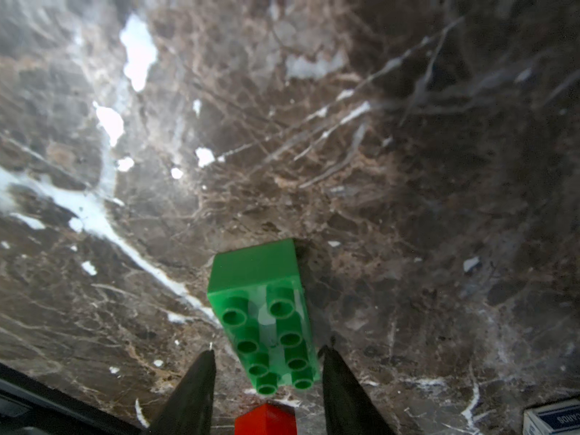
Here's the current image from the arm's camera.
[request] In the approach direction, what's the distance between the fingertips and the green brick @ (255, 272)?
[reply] I'd say 5 mm.
